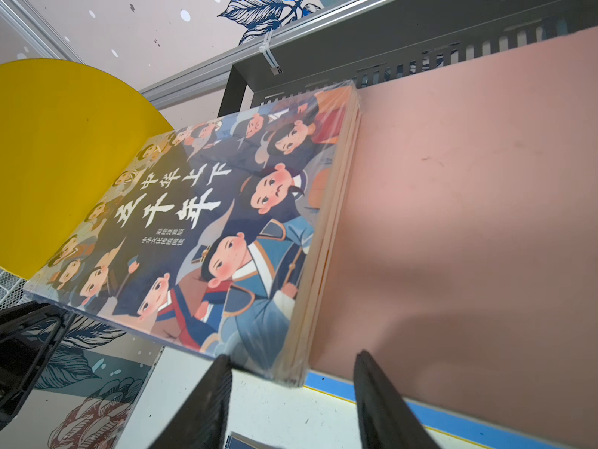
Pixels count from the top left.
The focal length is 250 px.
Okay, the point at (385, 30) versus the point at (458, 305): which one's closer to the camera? The point at (458, 305) is nearer the lens.
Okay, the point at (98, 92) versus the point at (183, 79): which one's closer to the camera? The point at (98, 92) is nearer the lens.
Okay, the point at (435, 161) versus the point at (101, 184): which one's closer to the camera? The point at (435, 161) is nearer the lens.
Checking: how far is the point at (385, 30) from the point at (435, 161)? Roughly 24.5cm in a straight line.
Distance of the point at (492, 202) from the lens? It's about 11.5cm away.
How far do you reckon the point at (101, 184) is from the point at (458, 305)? My estimate is 30.5cm.
